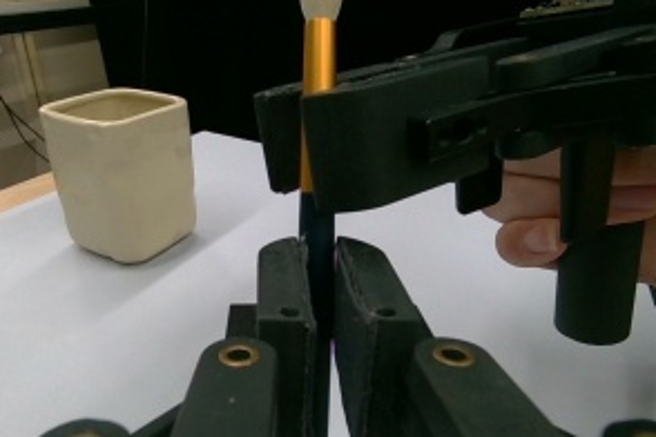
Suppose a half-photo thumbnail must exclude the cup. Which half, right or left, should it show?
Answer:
right
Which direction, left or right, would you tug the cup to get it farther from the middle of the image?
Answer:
left
